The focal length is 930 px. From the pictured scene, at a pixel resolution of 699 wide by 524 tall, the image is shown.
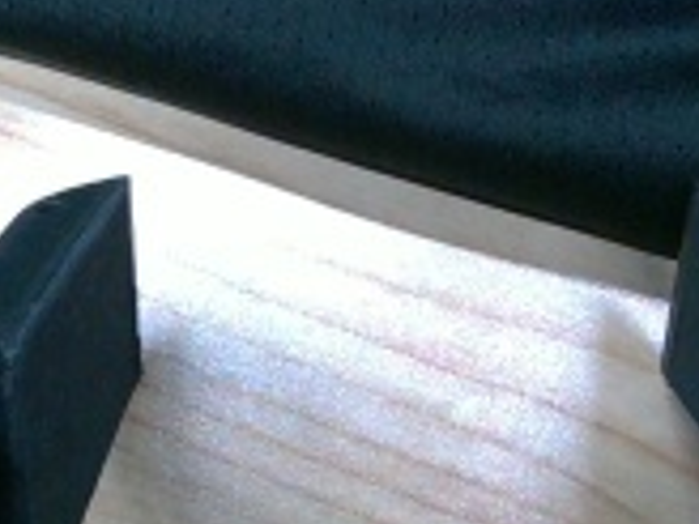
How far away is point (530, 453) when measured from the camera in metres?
0.106

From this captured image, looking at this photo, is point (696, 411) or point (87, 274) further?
point (696, 411)

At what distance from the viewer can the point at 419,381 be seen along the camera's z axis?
10.9 centimetres

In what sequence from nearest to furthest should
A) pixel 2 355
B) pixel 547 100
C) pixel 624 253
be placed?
1. pixel 2 355
2. pixel 547 100
3. pixel 624 253

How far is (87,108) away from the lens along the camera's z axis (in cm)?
12.2

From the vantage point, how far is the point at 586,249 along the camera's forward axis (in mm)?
116

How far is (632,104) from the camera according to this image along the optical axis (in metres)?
0.094

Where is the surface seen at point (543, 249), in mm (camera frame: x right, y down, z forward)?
(24, -2, 115)

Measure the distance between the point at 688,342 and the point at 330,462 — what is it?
4.0 cm

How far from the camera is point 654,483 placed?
10.5cm

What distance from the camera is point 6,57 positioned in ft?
0.395

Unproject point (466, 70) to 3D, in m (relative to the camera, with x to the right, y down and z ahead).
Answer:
(0.012, -0.020, 0.097)

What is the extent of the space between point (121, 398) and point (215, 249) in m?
0.032

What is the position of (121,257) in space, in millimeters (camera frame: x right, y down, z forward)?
(-21, 0, 86)

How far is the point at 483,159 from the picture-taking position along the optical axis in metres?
0.097

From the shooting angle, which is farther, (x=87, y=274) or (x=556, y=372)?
(x=556, y=372)

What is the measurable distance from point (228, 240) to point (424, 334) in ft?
0.088

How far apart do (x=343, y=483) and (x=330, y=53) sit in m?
0.047

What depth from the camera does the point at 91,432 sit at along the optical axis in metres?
0.079

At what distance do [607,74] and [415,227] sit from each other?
1.24 inches

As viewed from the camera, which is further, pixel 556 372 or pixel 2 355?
pixel 556 372

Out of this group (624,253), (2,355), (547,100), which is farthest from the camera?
(624,253)
